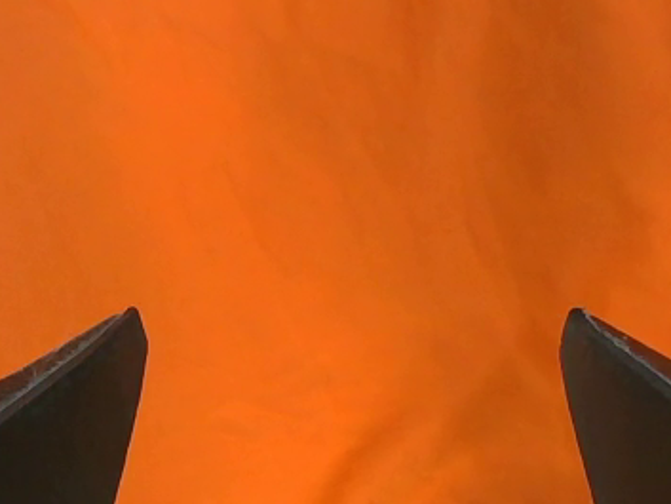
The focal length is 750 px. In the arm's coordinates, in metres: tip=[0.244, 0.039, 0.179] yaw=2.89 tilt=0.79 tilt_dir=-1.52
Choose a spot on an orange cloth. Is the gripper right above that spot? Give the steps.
Orange cloth: at (348, 73)
Going straight down, the gripper lands at: (468, 232)
Error right in the image ≈ -0.050 m
Error up in the image ≈ 0.066 m
Image right, in the arm's axes = (cos(yaw), sin(yaw)) = (cos(2.89), sin(2.89)) = (-0.969, 0.249)
Image up, in the arm's axes = (-sin(yaw), cos(yaw)) = (-0.249, -0.969)
Move = error right × image right + error up × image up = -0.050 × (-0.969, 0.249) + 0.066 × (-0.249, -0.969) = (0.032, -0.076) m
New position = tip + move = (0.244, 0.039) + (0.032, -0.076) = (0.276, -0.037) m
Length of the move = √(0.032² + (-0.076)²) = 0.082 m
Lined up (within 0.02 m)? 0.082 ≥ 0.02, so no
